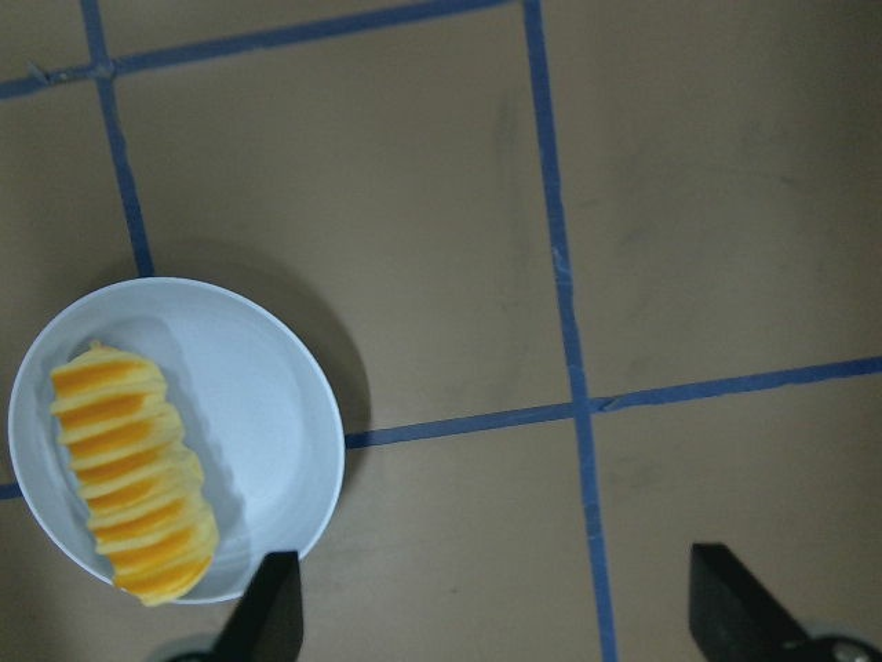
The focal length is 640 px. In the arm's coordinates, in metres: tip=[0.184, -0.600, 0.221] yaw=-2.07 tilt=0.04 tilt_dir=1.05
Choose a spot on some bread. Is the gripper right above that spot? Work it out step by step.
Bread: at (152, 523)
Going straight down, the gripper lands at: (480, 385)
Offset right in the image ≈ -0.186 m
Offset up in the image ≈ -0.067 m
Image right, in the arm's axes = (cos(yaw), sin(yaw)) = (cos(-2.07), sin(-2.07)) = (-0.479, -0.878)
Image up, in the arm's axes = (-sin(yaw), cos(yaw)) = (0.878, -0.479)
Move = offset right × image right + offset up × image up = -0.186 × (-0.479, -0.878) + (-0.067) × (0.878, -0.479) = (0.030, 0.195) m
Target = tip + move = (0.184, -0.600) + (0.030, 0.195) = (0.214, -0.405) m
Length of the move = √(0.030² + 0.195²) = 0.197 m
Lined up (within 0.02 m)? 0.197 ≥ 0.02, so no
